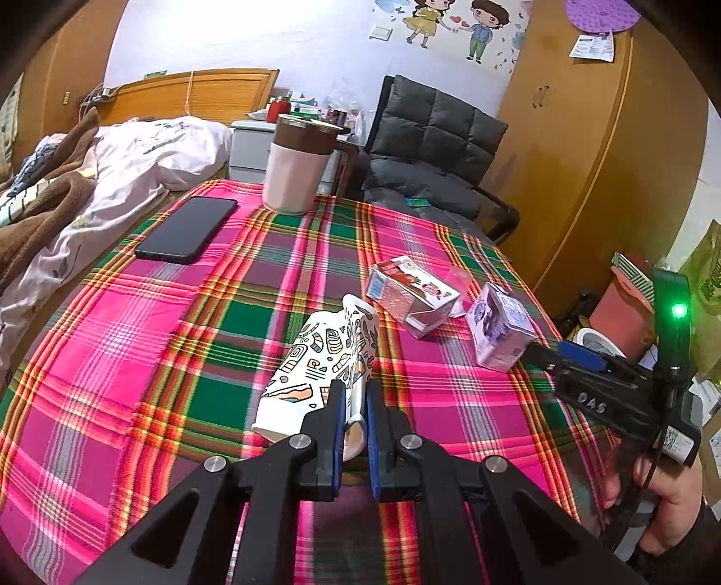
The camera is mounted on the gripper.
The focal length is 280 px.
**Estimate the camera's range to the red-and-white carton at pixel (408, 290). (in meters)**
Approximately 0.23 m.

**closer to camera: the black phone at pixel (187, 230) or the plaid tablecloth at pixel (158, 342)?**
The closer one is the plaid tablecloth.

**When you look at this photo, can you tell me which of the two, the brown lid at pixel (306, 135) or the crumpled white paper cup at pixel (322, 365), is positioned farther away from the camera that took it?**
Looks like the brown lid.

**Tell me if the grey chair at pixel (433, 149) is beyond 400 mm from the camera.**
Yes.

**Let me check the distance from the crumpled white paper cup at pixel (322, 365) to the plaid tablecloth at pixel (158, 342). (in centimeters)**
Roughly 13 cm in a straight line.

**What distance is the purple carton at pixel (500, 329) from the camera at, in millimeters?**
About 211 mm.

